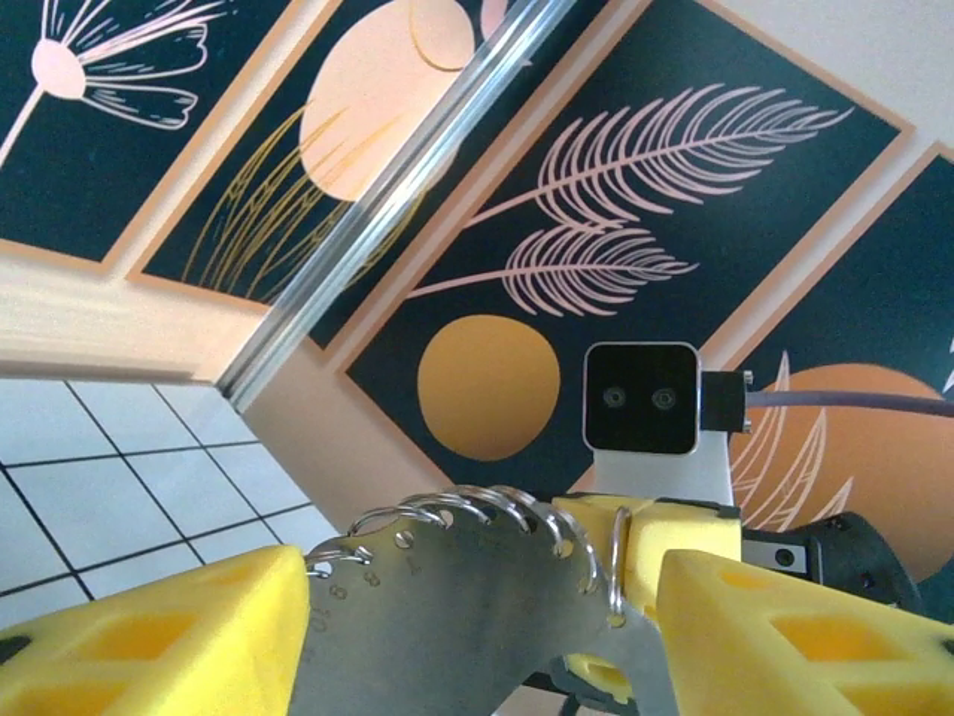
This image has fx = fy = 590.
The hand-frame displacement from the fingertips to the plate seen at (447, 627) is 7 mm to the left, 34 mm down and 18 mm forward.
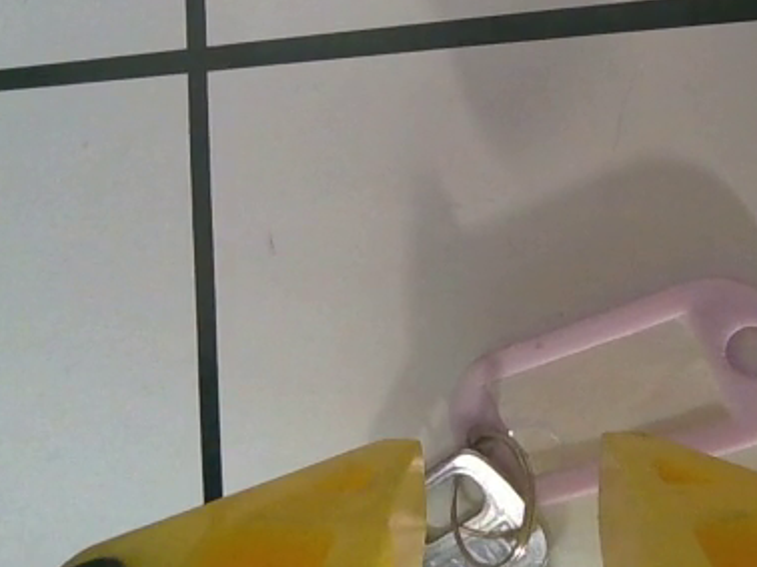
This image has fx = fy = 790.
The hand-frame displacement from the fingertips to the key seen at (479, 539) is 4 mm to the left, 22 mm down and 9 mm forward.
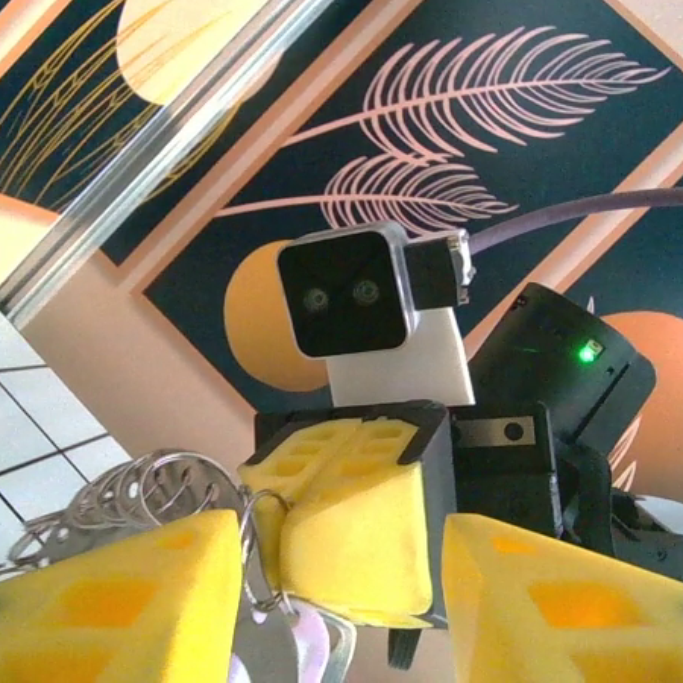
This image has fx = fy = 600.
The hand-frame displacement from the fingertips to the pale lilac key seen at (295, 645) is 9 mm to the left, 40 mm down and 10 mm forward.
